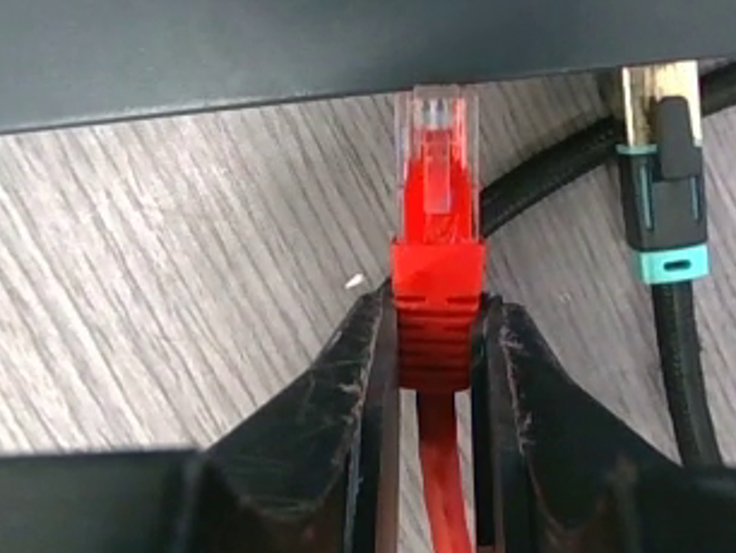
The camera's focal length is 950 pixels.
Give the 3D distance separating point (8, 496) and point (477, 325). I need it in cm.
around 9.9 centimeters

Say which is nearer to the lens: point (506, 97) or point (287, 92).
point (287, 92)

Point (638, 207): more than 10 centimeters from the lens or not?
yes

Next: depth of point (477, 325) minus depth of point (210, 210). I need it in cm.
around -2.8 centimeters

